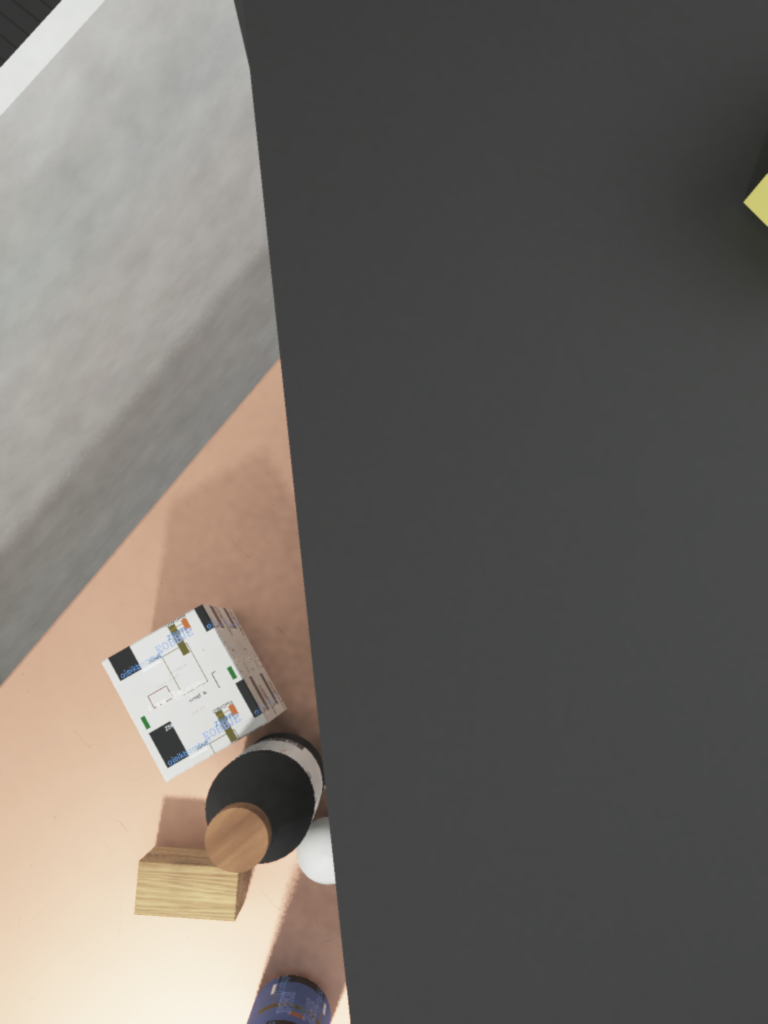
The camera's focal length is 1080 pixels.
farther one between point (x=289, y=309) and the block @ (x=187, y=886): The block @ (x=187, y=886).
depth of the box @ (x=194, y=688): 24.5 in.
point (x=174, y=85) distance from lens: 31.1 in.
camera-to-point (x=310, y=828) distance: 27.7 in.
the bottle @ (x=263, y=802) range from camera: 21.4 in.
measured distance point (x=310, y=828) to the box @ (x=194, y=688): 5.8 in.
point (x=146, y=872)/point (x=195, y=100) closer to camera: Point (x=146, y=872).
